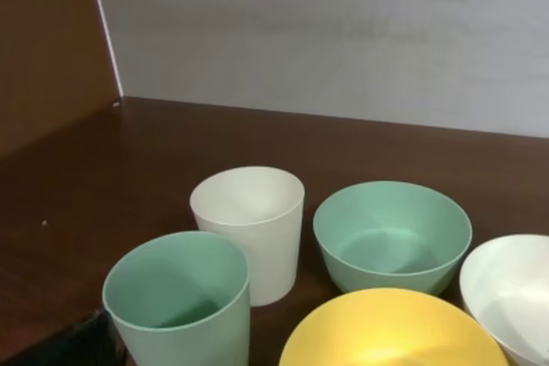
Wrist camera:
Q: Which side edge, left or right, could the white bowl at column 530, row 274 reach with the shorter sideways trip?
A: Right
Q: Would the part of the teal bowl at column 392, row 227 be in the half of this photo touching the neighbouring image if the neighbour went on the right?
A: Yes
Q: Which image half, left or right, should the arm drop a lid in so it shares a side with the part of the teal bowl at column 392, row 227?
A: Right
